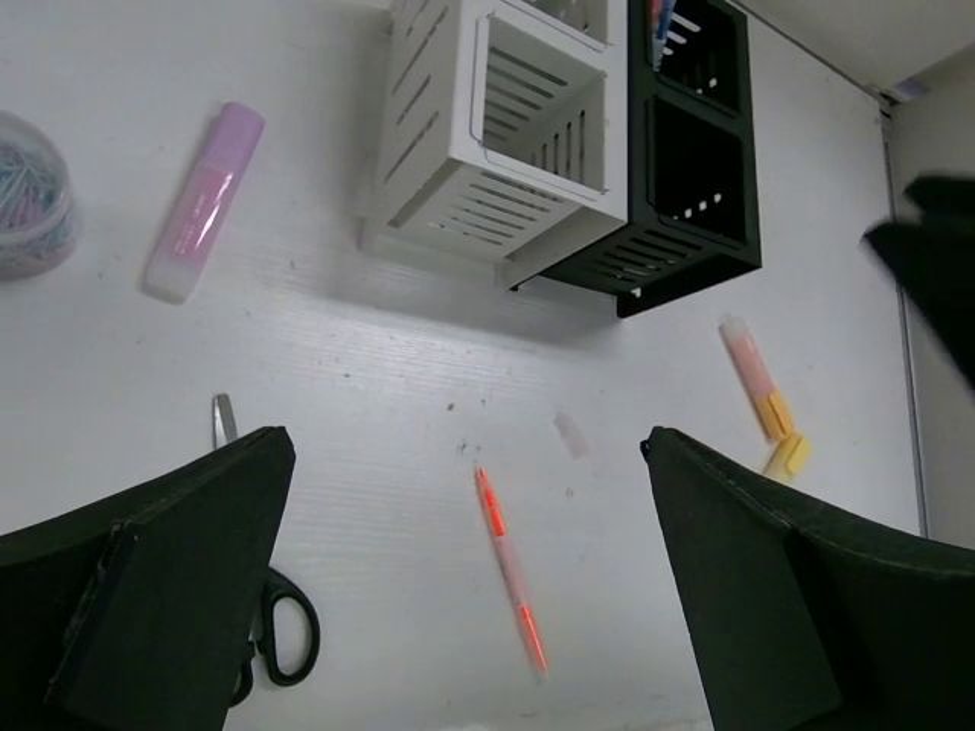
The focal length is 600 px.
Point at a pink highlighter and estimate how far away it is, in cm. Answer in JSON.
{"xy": [198, 201], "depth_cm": 32.3}
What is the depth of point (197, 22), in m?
0.352
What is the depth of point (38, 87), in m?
0.307
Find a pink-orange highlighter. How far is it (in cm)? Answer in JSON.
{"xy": [750, 370], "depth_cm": 53.2}
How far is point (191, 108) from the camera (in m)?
0.342
